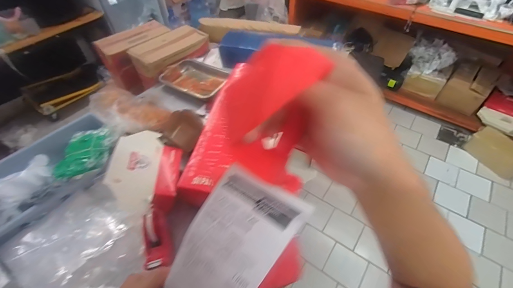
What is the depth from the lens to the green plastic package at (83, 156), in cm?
79.5
